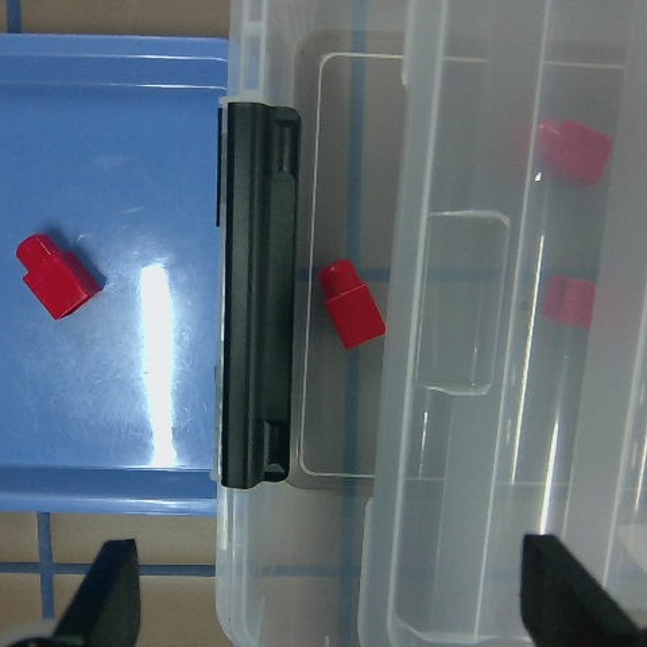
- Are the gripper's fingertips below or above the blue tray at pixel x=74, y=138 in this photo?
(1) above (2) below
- (2)
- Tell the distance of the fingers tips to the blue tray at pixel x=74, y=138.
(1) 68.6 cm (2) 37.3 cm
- (2)
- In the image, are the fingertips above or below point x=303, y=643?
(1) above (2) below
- (1)
